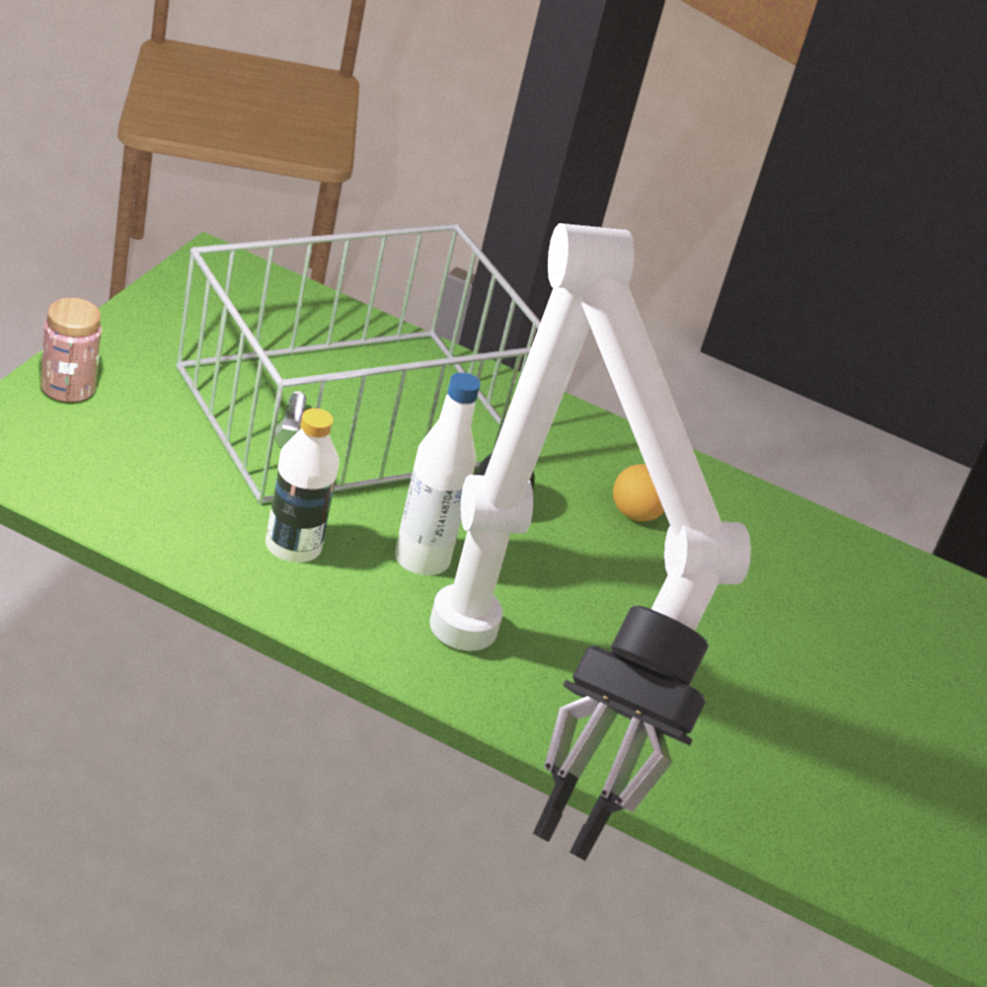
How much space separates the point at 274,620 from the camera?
187.6 centimetres

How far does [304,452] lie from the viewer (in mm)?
1874

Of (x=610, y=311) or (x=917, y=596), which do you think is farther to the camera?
(x=917, y=596)

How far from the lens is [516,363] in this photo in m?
2.055

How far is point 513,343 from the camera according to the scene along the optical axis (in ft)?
10.956

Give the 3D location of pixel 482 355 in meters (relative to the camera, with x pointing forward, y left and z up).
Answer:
(2.022, 0.012, 0.148)

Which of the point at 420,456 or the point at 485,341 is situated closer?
the point at 420,456

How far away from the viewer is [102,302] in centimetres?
383.1

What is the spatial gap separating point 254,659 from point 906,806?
1505 millimetres

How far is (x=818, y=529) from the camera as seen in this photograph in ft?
7.161

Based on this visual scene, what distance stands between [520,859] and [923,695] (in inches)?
42.05

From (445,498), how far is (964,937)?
0.653m

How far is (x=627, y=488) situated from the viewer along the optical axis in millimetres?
2090

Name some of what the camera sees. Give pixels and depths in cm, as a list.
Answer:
- jar (71, 349): 202.5 cm
- bolt (290, 419): 208.3 cm

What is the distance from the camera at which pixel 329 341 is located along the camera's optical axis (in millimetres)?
2247

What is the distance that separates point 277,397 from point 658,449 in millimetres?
498

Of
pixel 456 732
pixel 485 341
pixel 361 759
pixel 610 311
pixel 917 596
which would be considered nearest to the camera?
pixel 610 311

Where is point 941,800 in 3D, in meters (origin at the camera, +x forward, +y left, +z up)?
(1.873, -0.445, -0.306)
